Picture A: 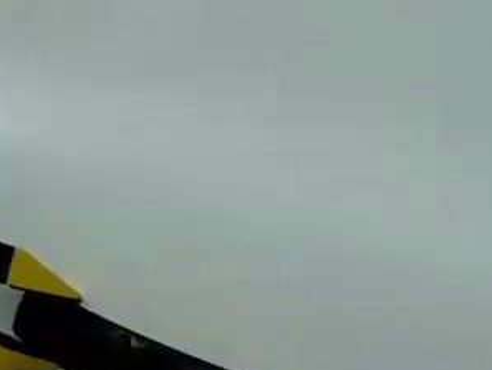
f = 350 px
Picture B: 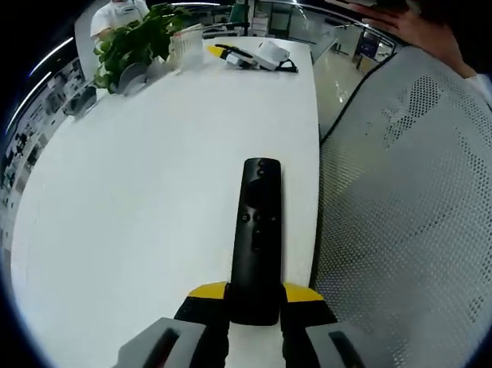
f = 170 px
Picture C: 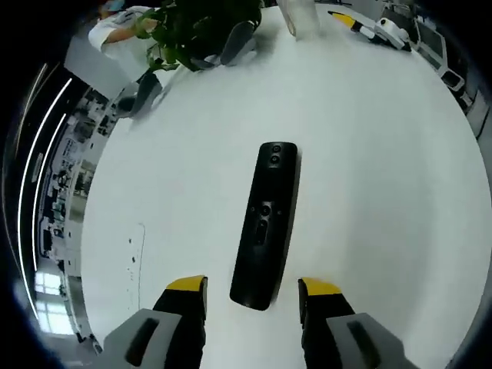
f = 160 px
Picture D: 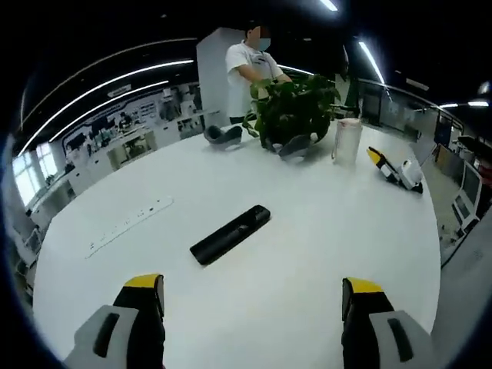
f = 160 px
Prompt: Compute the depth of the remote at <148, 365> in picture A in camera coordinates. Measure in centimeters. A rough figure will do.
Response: Approximately 15 centimeters.

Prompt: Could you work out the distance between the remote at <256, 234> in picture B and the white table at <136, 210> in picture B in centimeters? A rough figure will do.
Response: Approximately 13 centimeters.

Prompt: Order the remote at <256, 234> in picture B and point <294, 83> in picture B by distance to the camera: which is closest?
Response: The remote at <256, 234> in picture B.

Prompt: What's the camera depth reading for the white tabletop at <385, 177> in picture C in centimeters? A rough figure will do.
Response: Approximately 12 centimeters.

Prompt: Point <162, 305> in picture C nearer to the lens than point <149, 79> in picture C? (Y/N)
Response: Y.

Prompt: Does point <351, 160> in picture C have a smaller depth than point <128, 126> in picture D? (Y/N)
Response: Y.

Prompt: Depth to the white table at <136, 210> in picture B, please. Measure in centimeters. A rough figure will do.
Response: Approximately 15 centimeters.

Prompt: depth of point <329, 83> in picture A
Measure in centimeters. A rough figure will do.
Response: Approximately 20 centimeters.

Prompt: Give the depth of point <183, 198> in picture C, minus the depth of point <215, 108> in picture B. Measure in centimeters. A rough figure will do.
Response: -6 centimeters.

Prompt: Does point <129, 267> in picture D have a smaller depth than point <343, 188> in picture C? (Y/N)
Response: N.

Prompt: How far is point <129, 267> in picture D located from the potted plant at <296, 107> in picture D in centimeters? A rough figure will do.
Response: Approximately 60 centimeters.

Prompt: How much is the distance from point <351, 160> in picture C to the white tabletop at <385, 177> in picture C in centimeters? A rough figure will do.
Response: Approximately 4 centimeters.

